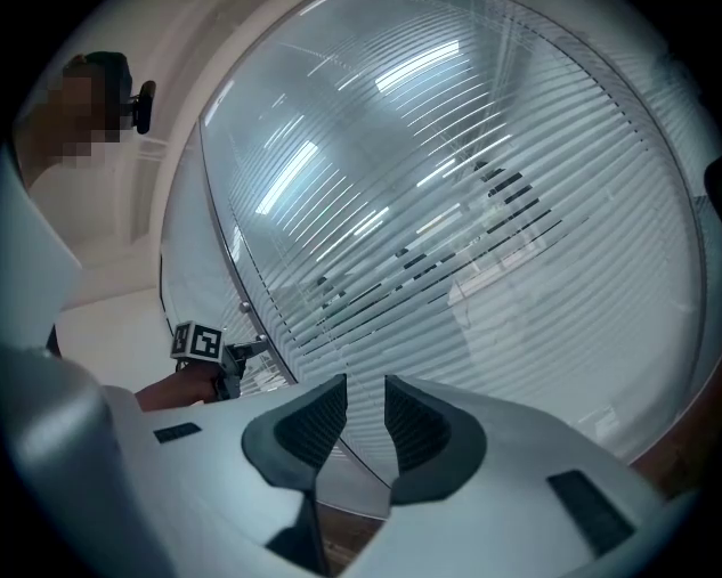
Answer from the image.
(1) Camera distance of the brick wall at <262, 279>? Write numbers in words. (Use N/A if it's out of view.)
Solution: N/A
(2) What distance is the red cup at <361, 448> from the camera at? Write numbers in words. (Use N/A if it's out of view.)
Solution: N/A
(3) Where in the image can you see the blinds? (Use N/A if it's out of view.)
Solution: <452, 202>
